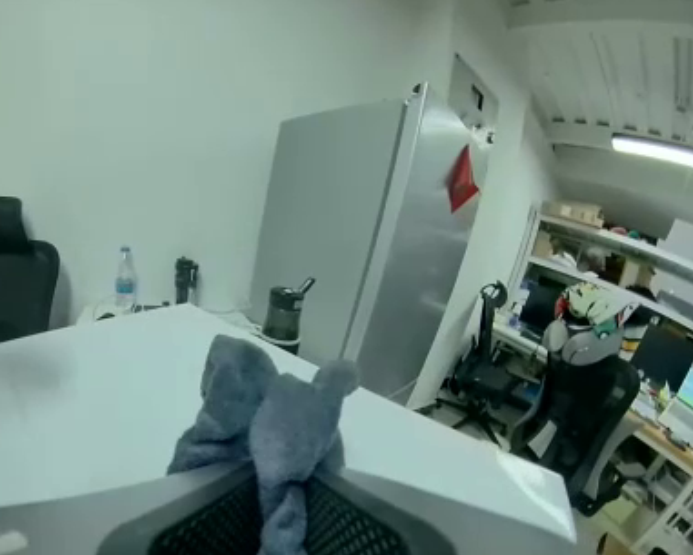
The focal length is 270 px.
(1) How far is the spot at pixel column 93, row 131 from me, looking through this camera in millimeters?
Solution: 618 mm
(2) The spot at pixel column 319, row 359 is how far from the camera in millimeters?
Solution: 748 mm
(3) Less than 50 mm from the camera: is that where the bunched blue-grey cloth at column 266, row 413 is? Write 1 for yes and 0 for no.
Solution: 0
